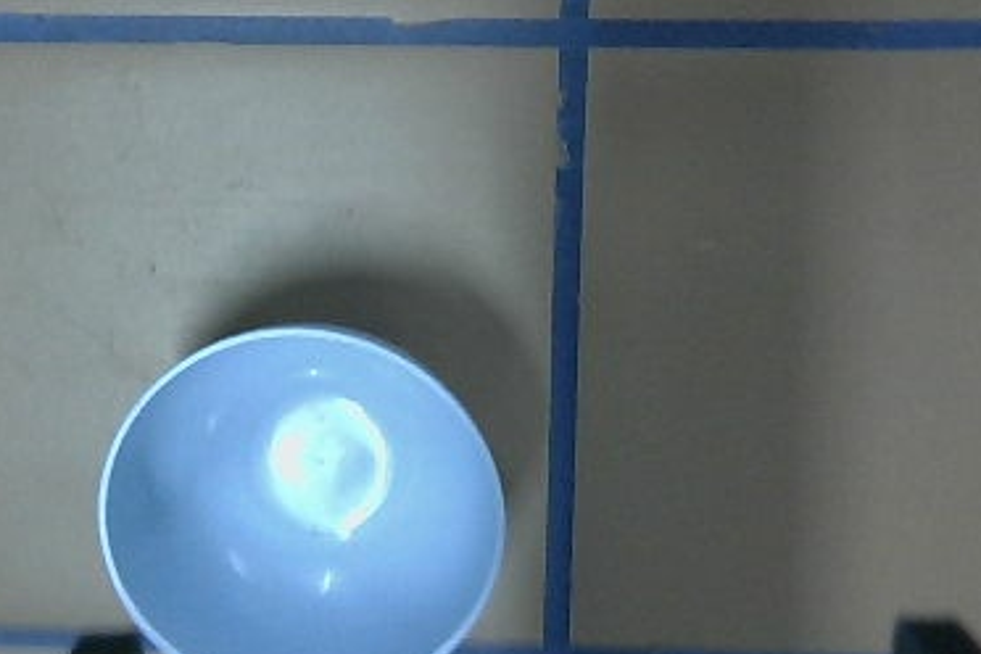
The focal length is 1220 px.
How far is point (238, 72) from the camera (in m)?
0.423
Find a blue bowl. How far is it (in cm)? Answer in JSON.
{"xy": [299, 497], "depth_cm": 44.6}
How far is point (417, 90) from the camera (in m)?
0.421
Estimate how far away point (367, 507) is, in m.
0.444
